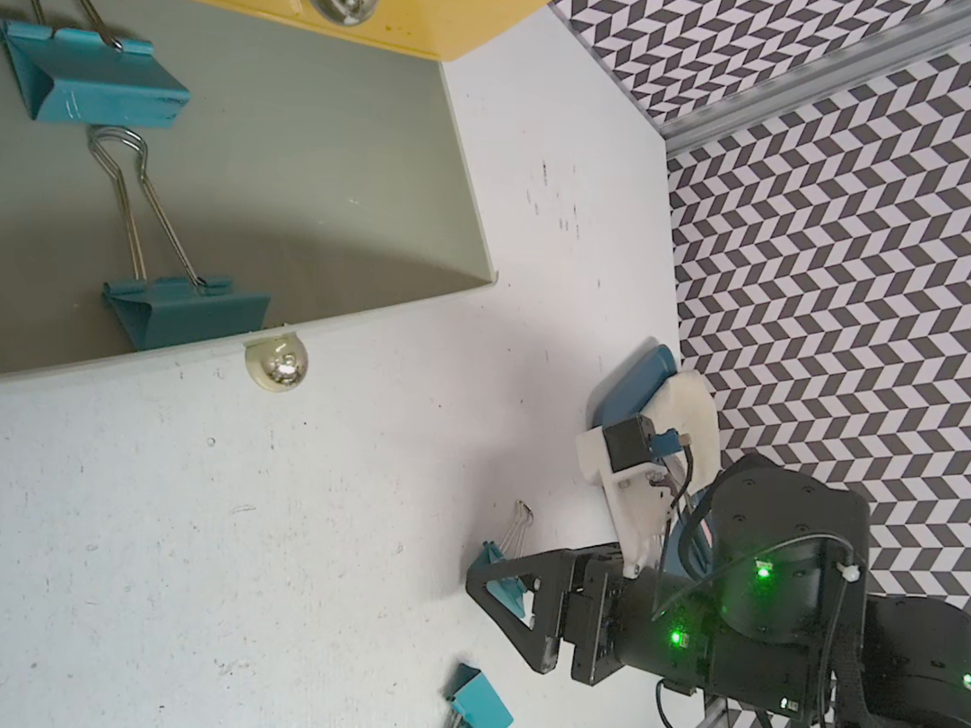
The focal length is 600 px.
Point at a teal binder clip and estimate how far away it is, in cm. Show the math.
Position in the image: (91, 78)
Opposite edges: (29, 110), (107, 25)
Size in pixels = √((107 - 29)² + (110 - 25)²) = 115 px
Physical size ≈ 4.5 cm
Depth = focal length · physical size / size in pixels = 600 · 4.5 / 115 = 23.5 cm
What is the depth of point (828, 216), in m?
0.761
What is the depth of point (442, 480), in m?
0.406
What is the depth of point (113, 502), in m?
0.242
